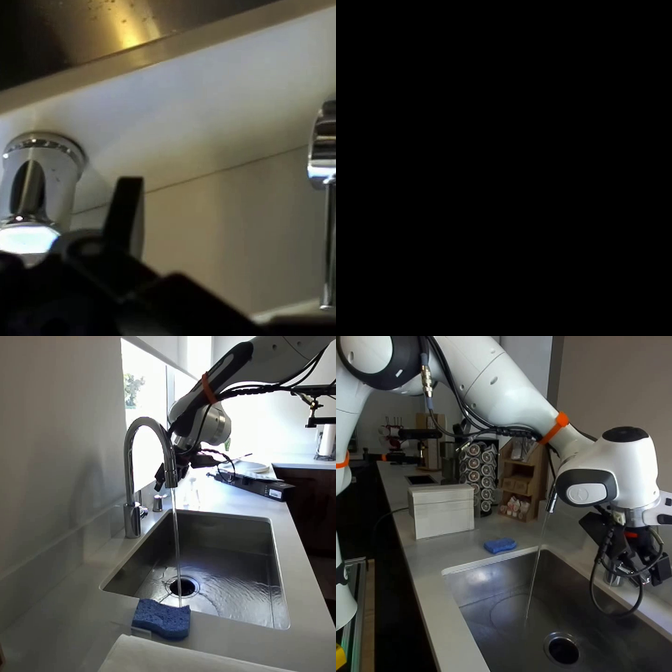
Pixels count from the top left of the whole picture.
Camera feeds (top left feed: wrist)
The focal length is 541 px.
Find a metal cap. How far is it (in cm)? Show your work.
Pixel: (36, 188)
Edges: (0, 184), (73, 203)
Size in the image = sqrt((73 - 0)**2 + (203 - 184)**2) = 75 px
True size ~ 4.0 cm
Distance from the camera = focal length * true size / size in the image = 541 * 4.0 / 75 = 28.9 cm
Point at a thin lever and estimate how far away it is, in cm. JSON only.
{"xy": [334, 250], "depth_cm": 23.3}
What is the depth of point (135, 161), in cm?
33.3
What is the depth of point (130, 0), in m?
0.380
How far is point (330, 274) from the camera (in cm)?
23.0
